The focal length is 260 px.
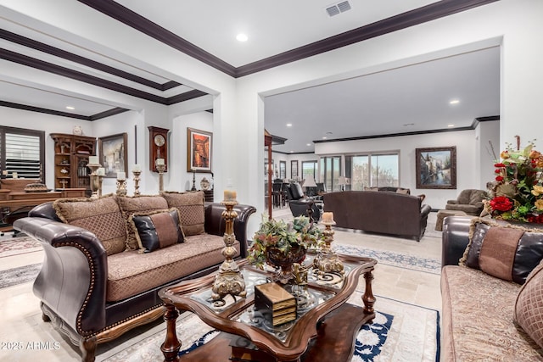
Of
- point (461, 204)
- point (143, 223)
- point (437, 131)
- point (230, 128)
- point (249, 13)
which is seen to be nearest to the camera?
point (143, 223)

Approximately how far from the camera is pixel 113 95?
4.65m

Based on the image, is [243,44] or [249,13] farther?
[243,44]

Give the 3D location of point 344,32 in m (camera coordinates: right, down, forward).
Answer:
(0.90, -1.82, 3.16)

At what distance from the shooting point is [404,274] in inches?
119

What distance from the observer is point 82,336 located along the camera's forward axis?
4.95 ft

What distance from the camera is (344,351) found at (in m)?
1.41

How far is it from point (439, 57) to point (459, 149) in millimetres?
6833

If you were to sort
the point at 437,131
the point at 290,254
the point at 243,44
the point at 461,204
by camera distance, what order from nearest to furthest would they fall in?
the point at 290,254 → the point at 243,44 → the point at 461,204 → the point at 437,131

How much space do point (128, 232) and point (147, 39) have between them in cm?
227

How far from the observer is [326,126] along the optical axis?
8094mm

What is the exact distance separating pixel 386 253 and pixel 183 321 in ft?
9.81

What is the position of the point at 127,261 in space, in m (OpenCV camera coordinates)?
(-1.09, 0.61, 1.95)

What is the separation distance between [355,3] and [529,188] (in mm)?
2344

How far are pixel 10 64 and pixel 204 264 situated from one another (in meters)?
4.09

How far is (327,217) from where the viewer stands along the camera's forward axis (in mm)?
1706

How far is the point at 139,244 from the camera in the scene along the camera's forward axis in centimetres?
222

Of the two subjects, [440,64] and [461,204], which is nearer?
[440,64]

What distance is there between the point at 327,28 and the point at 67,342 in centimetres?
382

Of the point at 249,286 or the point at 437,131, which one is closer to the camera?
the point at 249,286

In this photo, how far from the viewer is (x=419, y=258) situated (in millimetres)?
3564

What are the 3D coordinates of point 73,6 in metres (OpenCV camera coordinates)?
(-1.87, -1.65, 2.44)

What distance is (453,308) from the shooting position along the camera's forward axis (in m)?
1.35
